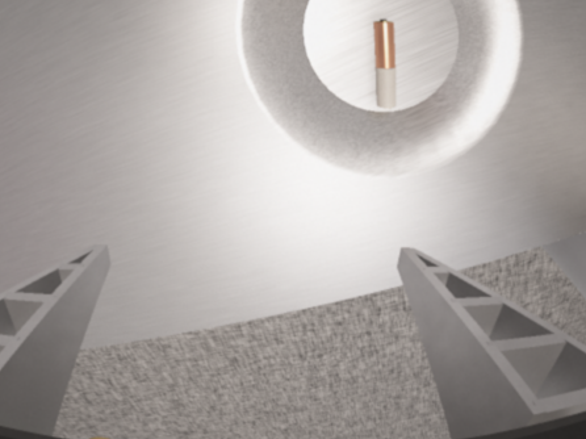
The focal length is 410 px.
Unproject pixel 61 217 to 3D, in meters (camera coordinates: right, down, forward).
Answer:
(-0.149, -0.002, 0.235)

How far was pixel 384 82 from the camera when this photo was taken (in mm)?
194

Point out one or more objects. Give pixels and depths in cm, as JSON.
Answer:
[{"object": "battery", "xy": [385, 63], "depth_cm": 18.9}, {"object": "plate", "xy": [330, 41], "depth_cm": 19.2}]

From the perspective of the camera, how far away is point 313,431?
164.9cm

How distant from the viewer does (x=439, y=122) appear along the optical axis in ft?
0.684

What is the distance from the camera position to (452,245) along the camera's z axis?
261 millimetres

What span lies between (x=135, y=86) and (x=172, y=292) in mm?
140

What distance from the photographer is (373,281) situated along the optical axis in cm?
27.2

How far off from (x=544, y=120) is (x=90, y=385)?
5.768ft

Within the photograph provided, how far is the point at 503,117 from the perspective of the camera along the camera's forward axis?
0.718 feet

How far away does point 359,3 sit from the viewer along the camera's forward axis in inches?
7.21

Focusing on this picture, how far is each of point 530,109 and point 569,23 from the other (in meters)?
0.062

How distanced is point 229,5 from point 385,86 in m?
0.087

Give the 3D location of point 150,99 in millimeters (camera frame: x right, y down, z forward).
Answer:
(-75, -65, 204)

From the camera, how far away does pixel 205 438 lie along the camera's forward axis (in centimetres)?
165.6
